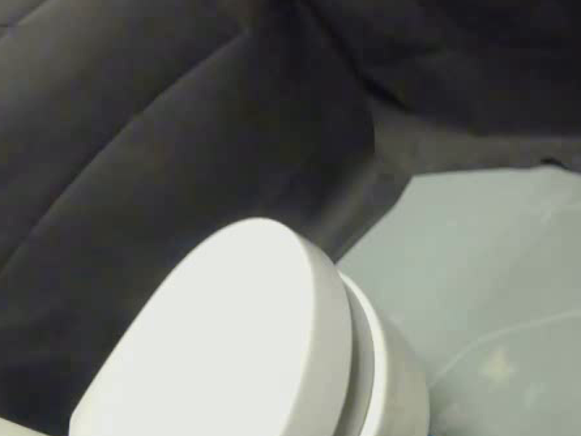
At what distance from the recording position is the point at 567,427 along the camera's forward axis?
0.383 metres

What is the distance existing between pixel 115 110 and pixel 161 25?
22.1cm

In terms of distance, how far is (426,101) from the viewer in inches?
34.33

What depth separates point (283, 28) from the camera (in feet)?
2.807

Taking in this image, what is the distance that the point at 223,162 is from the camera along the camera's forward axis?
887 millimetres

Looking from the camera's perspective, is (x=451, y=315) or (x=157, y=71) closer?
(x=451, y=315)

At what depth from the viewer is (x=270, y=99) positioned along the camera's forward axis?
891 mm

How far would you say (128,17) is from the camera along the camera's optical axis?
2.377ft

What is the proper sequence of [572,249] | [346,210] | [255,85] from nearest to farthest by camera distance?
[572,249] → [255,85] → [346,210]

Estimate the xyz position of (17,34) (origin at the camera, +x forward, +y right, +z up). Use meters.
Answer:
(0.643, -0.507, 0.459)

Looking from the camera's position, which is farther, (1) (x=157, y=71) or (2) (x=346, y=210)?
(2) (x=346, y=210)

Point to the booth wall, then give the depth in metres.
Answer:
(50, 155), 0.732 metres

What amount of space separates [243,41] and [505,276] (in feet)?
2.345

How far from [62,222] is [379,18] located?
0.775 metres

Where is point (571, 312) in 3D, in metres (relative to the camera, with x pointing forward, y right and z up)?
(0.506, 0.404, -0.127)

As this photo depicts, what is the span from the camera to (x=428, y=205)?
2.999ft

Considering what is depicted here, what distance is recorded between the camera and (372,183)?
1.057 m

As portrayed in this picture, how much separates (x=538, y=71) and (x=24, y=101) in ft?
2.976
